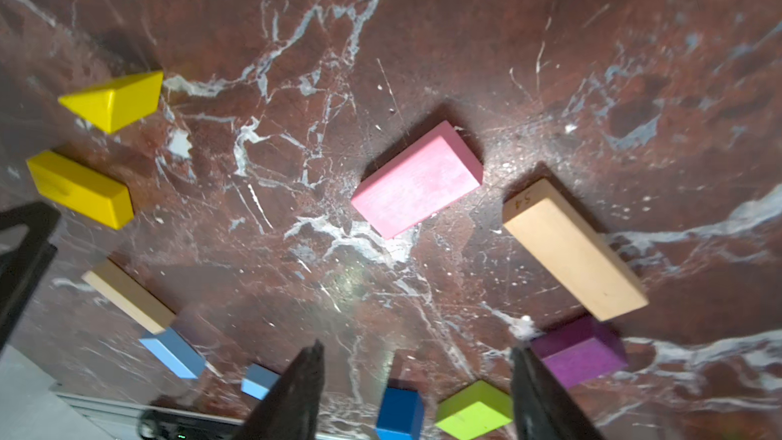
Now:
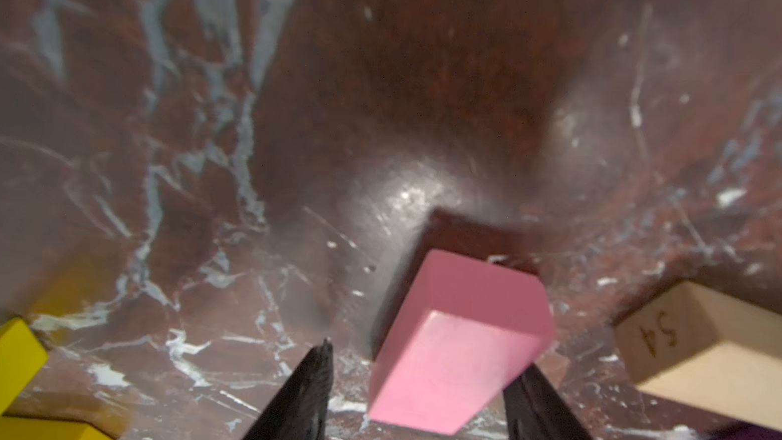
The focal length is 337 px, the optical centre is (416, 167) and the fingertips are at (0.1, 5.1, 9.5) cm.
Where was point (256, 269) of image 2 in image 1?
[331, 89]
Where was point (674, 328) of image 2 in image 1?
[530, 197]
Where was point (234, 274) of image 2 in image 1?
[317, 88]
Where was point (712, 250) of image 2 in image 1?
[559, 160]
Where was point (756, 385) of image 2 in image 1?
[558, 239]
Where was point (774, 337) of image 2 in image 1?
[574, 216]
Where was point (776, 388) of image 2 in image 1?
[566, 243]
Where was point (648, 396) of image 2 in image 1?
[511, 274]
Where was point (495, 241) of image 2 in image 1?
[461, 116]
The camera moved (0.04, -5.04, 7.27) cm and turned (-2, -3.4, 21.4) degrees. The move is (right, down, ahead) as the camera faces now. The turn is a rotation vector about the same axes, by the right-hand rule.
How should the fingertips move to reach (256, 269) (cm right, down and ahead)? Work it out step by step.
Same point in image 1: (331, 89)
Lens distortion: small, but non-square pixels can throw off triangulation
Estimated depth: about 9.0 cm
Right of the camera: about -4.3 cm
Down from the camera: about 2.5 cm
Offset = (right, down, depth) - fingertips = (-4.3, 2.5, 9.0) - (0.1, 5.1, 9.5) = (-4.4, -2.6, -0.5) cm
Is that point where the fingertips would close? no
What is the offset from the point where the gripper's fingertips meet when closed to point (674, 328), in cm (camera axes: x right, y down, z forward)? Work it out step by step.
Same point in image 1: (530, 197)
Lens distortion: small
Without the rotation = (530, 197) rotated by (2, 3.4, -21.4) degrees = (553, 138)
Shift in y = 138 - 328 = -190 px
Pixels from centre = 138 - 167 = -29 px
Depth = (focal length * move down - pixels from centre * move ahead) / shift = (337 * (-5.04) - (-29) * 7.27) / (-190) = (-1698.48 - (-210.83)) / (-190) = -1487.65 / (-190) = 7.8 cm
Right of the camera: about 6.0 cm
Down from the camera: about 3.5 cm
Offset = (right, down, depth) - fingertips = (6.0, 3.5, 7.8) - (0.1, 5.1, 9.5) = (5.9, -1.6, -1.7) cm
Is that point where the fingertips would close? no
